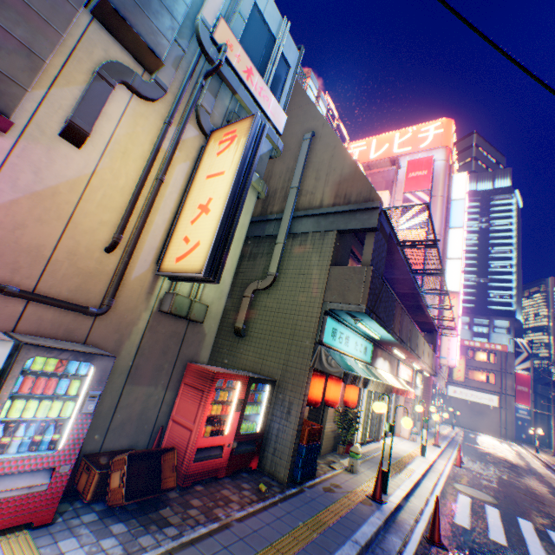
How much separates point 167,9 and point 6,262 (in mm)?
5108

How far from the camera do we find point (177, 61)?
5562 millimetres

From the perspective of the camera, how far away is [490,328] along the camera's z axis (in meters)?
65.6

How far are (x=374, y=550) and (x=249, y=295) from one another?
6.30 m

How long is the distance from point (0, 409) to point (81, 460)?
2039 mm

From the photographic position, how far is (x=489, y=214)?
74562mm

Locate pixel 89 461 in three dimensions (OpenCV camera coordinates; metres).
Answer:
(-2.94, 2.89, 4.35)

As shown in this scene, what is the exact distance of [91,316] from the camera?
446 centimetres

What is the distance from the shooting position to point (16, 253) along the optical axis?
3826 mm

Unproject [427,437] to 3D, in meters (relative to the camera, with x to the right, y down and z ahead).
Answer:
(10.55, 11.22, 19.45)

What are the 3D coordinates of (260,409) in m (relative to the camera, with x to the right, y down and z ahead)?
(-0.43, 3.35, 7.03)

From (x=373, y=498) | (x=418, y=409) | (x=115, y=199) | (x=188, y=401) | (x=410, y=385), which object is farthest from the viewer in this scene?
(x=410, y=385)

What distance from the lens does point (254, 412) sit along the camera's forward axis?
6812 millimetres

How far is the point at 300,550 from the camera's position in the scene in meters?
4.17

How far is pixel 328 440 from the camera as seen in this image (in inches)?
377

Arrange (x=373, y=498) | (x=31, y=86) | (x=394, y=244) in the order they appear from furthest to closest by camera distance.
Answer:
(x=394, y=244) → (x=373, y=498) → (x=31, y=86)

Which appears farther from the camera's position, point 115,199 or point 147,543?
point 115,199

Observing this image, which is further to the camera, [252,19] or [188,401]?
[252,19]

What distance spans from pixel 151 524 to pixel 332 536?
2986 millimetres

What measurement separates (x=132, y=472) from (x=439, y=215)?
3186cm

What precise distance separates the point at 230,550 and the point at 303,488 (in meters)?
2.98

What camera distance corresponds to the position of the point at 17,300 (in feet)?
12.6

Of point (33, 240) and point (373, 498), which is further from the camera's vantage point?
point (373, 498)
